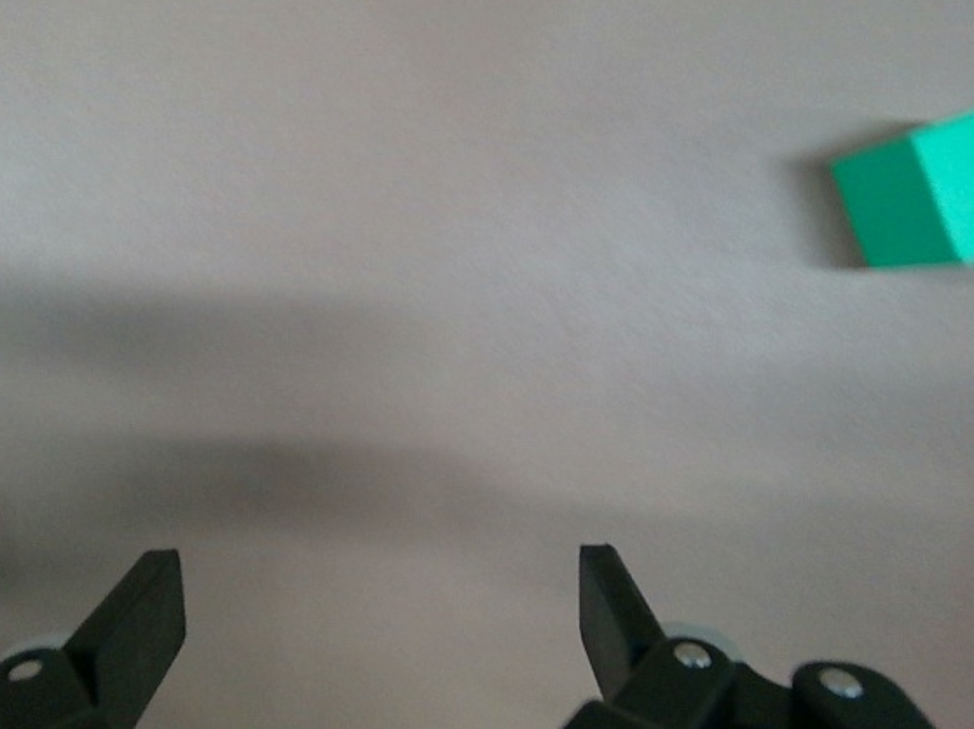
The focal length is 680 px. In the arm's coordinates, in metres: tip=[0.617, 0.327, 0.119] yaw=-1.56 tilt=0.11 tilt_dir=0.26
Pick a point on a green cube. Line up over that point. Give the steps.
Green cube: at (908, 187)
Spot straight below the gripper: (406, 451)
Offset right in the picture ≈ 0.183 m
Offset up in the picture ≈ 0.102 m
Picture right, in the arm's axes = (cos(yaw), sin(yaw)) = (cos(-1.56), sin(-1.56)) = (0.011, -1.000)
Picture up, in the arm's axes = (-sin(yaw), cos(yaw)) = (1.000, 0.011)
Move = offset right * picture right + offset up * picture up = 0.183 * (0.011, -1.000) + 0.102 * (1.000, 0.011) = (0.104, -0.182) m
Goal = tip + move = (0.617, 0.327) + (0.104, -0.182) = (0.721, 0.145) m
Distance to move = sqrt(0.104^2 + (-0.182)^2) = 0.210 m
Lined up before moving (within 0.02 m)? 0.210 >= 0.02, so no
